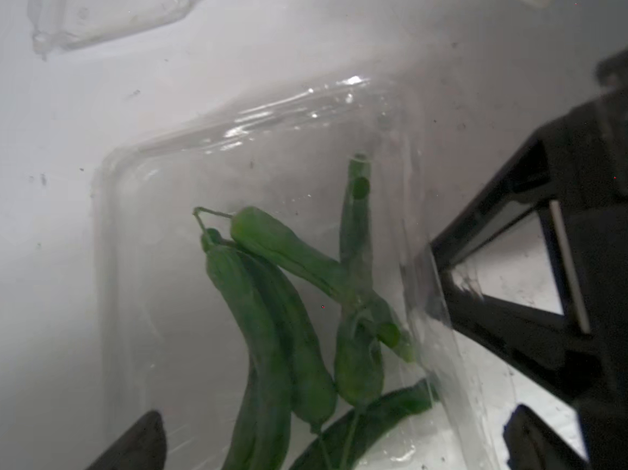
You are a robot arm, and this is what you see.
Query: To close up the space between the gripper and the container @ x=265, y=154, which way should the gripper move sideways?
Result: left
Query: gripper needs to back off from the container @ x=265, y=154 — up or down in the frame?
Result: down
